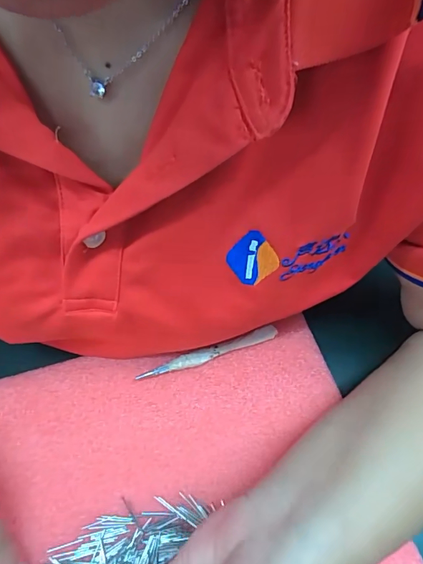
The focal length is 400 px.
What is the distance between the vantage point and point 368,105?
163mm

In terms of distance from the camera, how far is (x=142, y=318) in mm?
227

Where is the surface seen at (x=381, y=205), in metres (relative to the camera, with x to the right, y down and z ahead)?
(0.084, -0.037, 0.202)

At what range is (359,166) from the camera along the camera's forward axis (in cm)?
17.7

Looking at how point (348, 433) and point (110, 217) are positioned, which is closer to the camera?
point (110, 217)

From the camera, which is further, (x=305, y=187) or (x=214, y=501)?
(x=214, y=501)

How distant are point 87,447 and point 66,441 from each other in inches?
0.62

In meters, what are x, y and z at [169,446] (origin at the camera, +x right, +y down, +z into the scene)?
(-0.028, 0.112, 0.268)

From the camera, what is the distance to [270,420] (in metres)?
0.281

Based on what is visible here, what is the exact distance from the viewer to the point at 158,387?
0.291 meters

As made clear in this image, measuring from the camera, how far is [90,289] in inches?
8.43

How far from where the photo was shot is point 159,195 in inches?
6.85

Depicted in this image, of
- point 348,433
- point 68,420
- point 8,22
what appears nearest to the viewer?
point 8,22

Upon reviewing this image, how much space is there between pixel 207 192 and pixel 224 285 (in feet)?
0.179

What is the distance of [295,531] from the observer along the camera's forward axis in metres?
0.172

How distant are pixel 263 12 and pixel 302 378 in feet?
0.749

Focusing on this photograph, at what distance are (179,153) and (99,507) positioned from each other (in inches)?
8.63

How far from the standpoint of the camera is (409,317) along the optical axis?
0.970 ft

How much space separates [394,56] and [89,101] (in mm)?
126

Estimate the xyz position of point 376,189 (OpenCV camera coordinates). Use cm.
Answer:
(8.0, -4.5, 20.0)

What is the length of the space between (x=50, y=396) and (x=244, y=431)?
14.1 cm

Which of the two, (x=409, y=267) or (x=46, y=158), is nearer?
(x=46, y=158)

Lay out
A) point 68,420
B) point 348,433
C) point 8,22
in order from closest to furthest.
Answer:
point 8,22 < point 348,433 < point 68,420
